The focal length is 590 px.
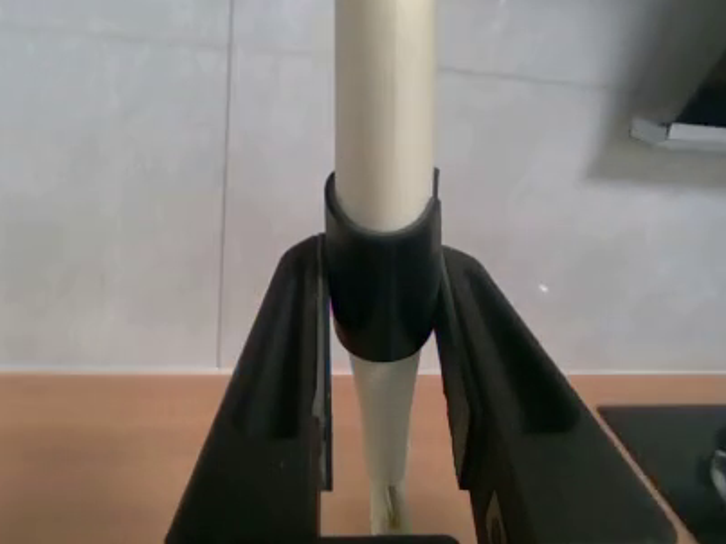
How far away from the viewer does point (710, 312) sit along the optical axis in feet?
2.992

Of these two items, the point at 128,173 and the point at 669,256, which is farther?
the point at 669,256

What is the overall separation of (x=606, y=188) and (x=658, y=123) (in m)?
0.146

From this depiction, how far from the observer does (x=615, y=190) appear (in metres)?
0.752

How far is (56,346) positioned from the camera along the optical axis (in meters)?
0.695

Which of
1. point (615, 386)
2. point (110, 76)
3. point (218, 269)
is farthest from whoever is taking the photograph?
point (615, 386)

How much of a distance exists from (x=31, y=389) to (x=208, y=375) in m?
0.198

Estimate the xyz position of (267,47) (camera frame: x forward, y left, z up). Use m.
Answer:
(0.578, 0.096, 0.222)

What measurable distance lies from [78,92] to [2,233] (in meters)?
0.180

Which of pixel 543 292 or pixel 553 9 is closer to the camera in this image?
pixel 553 9

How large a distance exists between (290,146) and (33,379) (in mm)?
398

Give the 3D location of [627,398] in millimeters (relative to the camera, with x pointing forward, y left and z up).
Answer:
(867, -386, -186)

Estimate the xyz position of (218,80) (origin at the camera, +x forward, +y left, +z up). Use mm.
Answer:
(584, 146, 193)

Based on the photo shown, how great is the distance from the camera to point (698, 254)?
0.840 metres

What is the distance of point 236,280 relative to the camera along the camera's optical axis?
0.703 meters

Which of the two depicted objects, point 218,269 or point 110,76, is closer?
point 110,76

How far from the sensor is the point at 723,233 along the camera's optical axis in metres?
0.830

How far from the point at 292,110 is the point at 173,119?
12.2 cm

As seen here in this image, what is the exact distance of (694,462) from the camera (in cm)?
75.9

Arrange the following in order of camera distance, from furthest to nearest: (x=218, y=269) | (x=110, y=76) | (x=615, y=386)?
(x=615, y=386)
(x=218, y=269)
(x=110, y=76)

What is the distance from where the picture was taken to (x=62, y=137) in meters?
0.576

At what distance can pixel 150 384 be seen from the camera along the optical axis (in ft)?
2.244

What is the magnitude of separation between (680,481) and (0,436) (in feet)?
2.555
